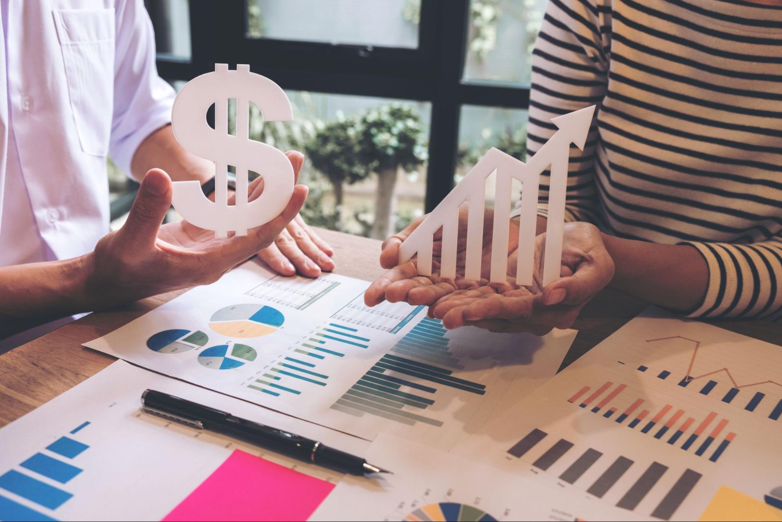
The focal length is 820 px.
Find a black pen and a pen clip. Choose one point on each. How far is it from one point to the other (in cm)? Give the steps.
Black pen: pixel (254, 432), depth ≈ 42.4 cm
Pen clip: pixel (174, 417), depth ≈ 43.8 cm
Difference in the image plane ≈ 4.5 cm
Depth difference = 43.8 - 42.4 = 1.4 cm
Straight-line distance = √(difference in the image plane² + depth difference²) = √(4.5² + 1.4²) = 4.7 cm
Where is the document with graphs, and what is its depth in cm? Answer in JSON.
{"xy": [338, 355], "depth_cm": 50.3}
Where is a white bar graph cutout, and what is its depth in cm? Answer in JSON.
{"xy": [502, 210], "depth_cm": 52.1}
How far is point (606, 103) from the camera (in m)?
0.638
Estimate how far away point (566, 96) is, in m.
0.649
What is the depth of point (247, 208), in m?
0.532
